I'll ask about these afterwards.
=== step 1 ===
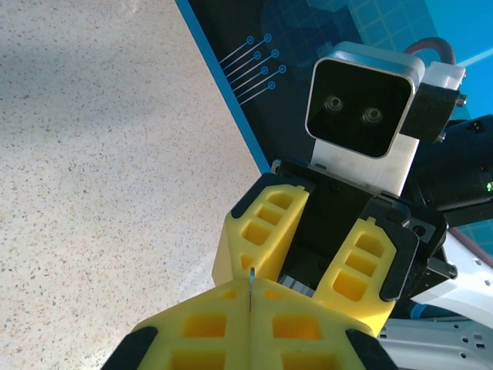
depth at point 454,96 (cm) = 11.7
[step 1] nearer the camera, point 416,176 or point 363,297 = point 363,297
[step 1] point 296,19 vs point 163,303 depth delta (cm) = 20.8
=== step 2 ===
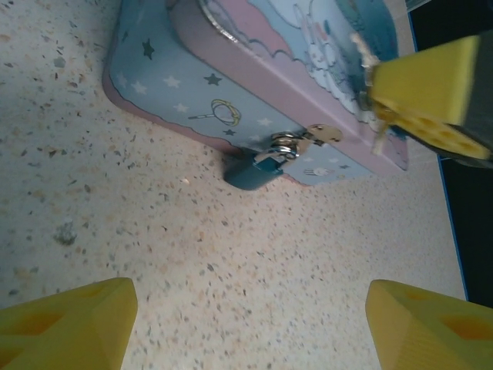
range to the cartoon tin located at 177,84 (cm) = 11.9
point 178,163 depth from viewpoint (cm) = 15.8
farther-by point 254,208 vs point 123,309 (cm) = 10.8
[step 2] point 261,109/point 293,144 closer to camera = point 261,109
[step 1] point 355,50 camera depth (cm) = 13.1
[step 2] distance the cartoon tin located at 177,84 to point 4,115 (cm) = 6.3
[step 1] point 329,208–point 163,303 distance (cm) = 32.4
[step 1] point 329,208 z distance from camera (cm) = 16.1
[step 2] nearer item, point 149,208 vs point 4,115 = point 4,115
